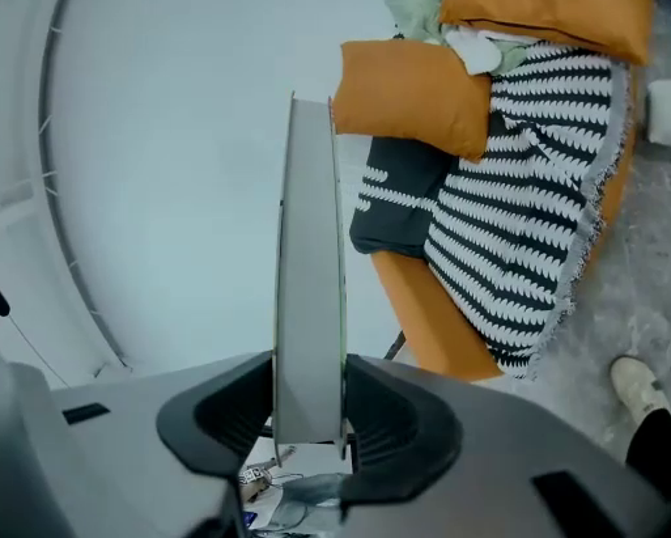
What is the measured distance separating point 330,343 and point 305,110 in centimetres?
16.5

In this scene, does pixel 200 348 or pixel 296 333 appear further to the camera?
pixel 200 348

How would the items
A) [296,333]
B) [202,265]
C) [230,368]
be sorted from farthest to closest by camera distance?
[202,265] → [296,333] → [230,368]

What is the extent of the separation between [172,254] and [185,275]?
120 mm

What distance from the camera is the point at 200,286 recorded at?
835 mm

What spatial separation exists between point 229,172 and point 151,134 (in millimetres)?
374

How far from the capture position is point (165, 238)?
692mm

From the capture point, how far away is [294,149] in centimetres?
11.7

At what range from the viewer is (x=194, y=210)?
0.651m

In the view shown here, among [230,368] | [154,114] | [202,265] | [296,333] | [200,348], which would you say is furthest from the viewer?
[200,348]

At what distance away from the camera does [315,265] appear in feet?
0.353

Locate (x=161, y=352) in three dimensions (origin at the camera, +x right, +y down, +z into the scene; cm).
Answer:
(-127.0, 64.0, 108.8)

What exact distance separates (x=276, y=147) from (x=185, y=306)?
93.2cm

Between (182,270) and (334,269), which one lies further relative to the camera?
(182,270)

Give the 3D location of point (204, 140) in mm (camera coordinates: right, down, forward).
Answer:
(-451, -452, 528)

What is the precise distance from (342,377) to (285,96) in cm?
74.3

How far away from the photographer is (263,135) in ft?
1.819

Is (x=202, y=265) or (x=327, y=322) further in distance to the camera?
(x=202, y=265)

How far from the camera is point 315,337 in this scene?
104mm

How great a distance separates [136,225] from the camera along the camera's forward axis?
63.6 cm

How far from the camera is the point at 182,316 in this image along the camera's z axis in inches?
36.42

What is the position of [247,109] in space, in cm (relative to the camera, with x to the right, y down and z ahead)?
(-27.7, -52.5, 49.9)
